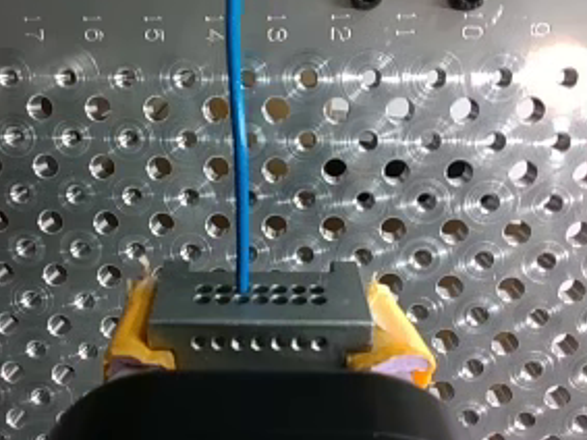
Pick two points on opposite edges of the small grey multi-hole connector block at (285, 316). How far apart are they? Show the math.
Real size ~ 3.9 cm
Endpoints: (150, 316), (370, 316)
Size in the image = 370 - 150 = 220 px
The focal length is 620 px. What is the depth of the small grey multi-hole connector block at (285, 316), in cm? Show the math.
Distance = focal length * real size / size in the image = 620 * 3.9 / 220 = 11.0 cm
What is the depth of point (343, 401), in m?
0.077
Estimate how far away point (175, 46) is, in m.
0.203
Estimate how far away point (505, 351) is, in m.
0.221
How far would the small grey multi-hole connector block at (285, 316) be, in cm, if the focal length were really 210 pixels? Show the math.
Distance = focal length * real size / size in the image = 210 * 3.9 / 220 = 3.7 cm
